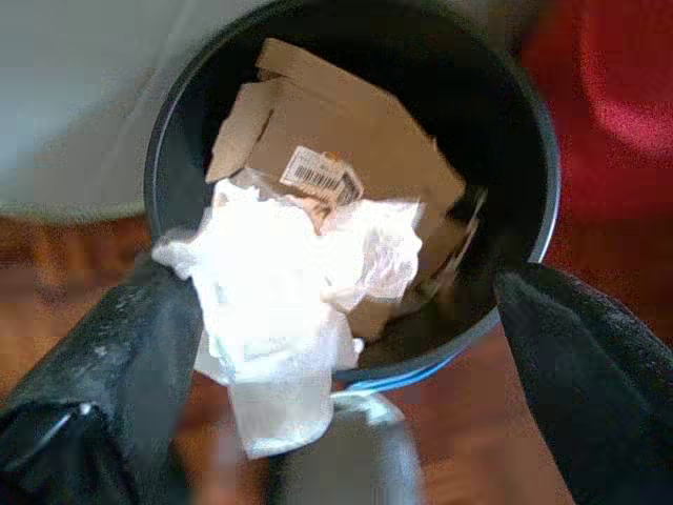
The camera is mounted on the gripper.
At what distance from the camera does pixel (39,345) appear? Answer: 0.614 meters
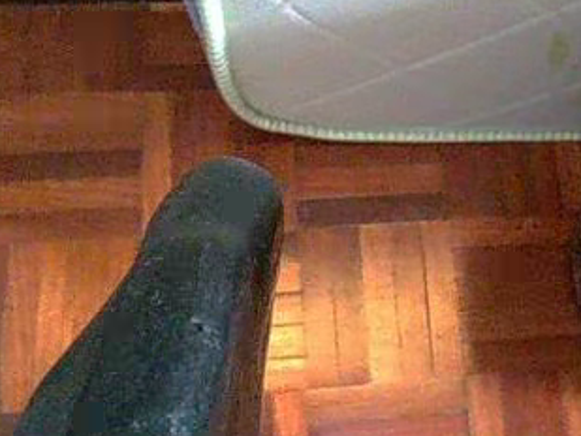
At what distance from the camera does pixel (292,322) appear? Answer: 0.630 meters
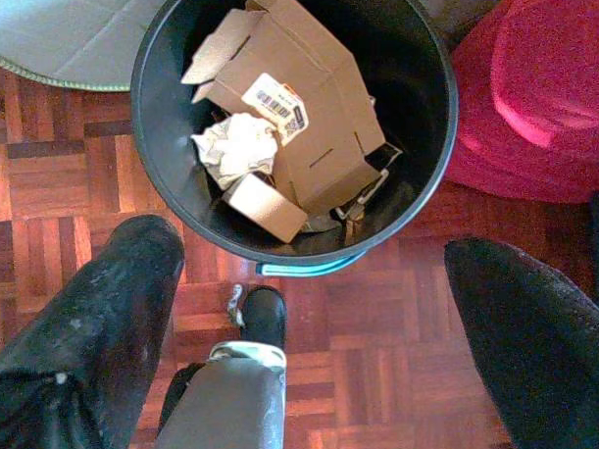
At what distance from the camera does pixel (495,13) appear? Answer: 0.376 meters
